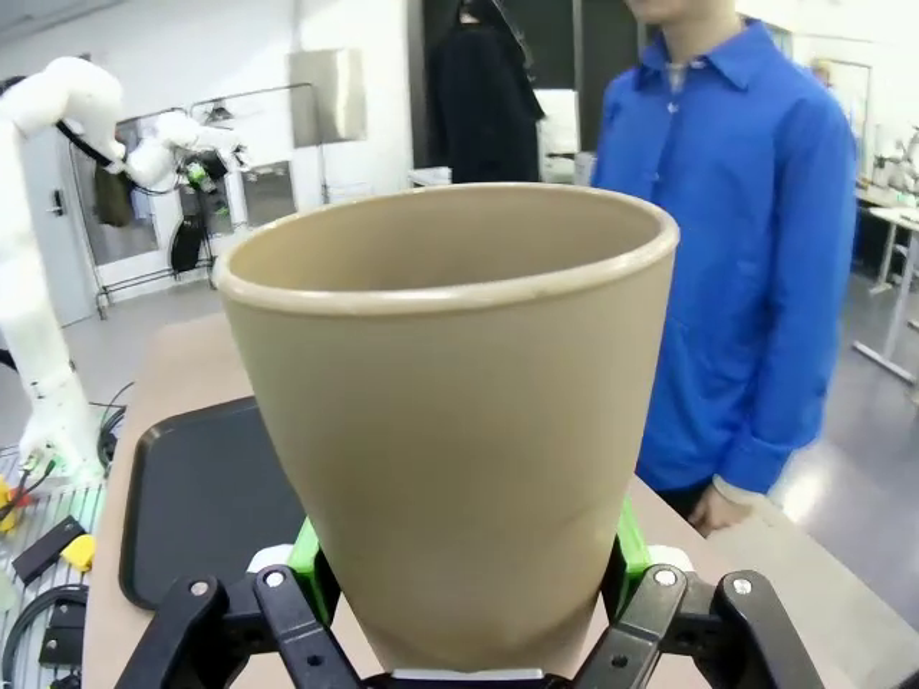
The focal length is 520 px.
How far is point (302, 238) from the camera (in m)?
0.106
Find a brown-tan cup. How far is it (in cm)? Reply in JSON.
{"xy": [448, 345], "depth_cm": 5.8}
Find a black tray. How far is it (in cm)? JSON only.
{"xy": [211, 498], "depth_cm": 52.7}
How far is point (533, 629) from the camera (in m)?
0.097
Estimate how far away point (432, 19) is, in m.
3.668
